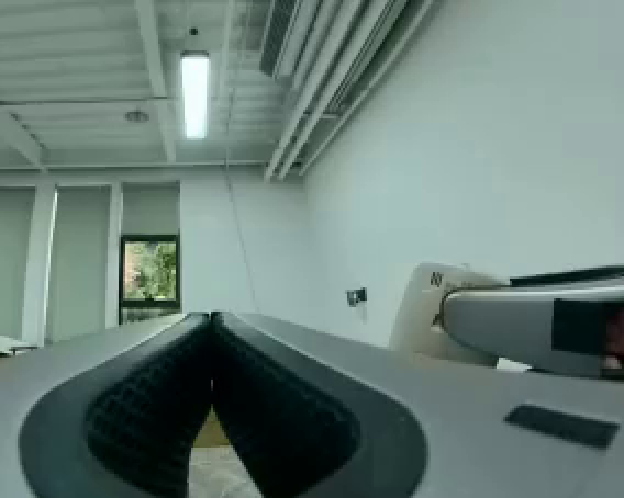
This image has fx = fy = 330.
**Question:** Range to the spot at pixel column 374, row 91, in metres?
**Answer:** 2.95 metres

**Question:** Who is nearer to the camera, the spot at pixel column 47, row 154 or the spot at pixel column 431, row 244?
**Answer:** The spot at pixel column 431, row 244

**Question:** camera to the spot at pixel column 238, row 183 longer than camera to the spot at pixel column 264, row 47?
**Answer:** Yes

